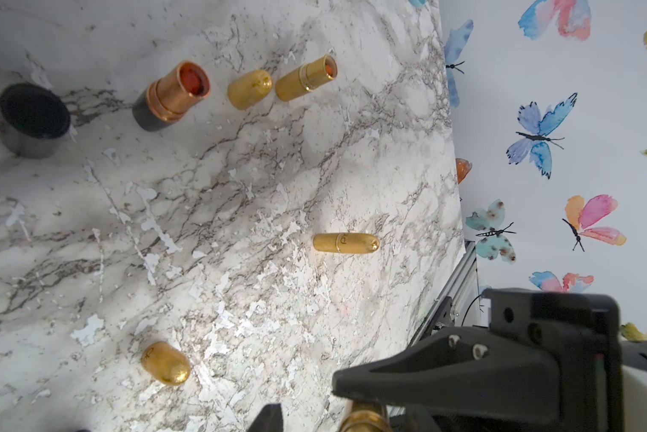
[request] How far should the end effector advance along its axis to be level with the closed gold lipstick?
[reply] Approx. 18.1 centimeters
[request] State the lateral offset of the closed gold lipstick with respect to the gripper tips.
[reply] 0.3 centimeters to the right
